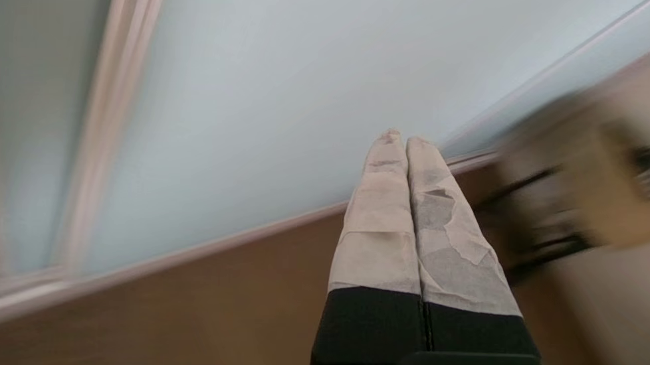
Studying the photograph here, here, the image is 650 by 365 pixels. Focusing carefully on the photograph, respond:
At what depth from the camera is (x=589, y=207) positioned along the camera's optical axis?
4.095 ft

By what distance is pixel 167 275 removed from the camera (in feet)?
3.487

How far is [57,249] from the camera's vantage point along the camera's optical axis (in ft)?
2.608

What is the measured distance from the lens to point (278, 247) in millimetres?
1260

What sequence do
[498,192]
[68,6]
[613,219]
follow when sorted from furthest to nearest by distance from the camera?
[498,192], [613,219], [68,6]

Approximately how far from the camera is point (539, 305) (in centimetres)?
167.9

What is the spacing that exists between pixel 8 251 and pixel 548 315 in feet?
5.780

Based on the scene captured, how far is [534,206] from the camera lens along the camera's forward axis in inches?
69.35

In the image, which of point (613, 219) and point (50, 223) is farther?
point (613, 219)

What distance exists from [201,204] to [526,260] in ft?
4.600

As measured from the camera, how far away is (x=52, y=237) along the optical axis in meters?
0.746

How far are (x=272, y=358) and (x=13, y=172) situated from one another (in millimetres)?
789

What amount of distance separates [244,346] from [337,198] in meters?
0.454

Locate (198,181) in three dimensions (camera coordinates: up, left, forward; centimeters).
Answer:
(0.2, 19.2, 67.2)

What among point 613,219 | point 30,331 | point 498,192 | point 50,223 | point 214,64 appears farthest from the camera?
point 498,192

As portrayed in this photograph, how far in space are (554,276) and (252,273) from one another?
4.495 ft

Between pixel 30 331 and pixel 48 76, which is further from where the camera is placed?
pixel 30 331

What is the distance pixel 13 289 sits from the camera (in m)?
0.846

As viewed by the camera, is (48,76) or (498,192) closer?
(48,76)

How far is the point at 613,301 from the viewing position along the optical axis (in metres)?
1.700

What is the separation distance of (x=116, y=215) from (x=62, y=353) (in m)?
0.425

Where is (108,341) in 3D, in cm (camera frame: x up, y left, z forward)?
(-33.4, 45.4, 94.7)

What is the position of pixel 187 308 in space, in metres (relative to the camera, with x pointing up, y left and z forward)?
(-0.300, 0.326, 1.057)
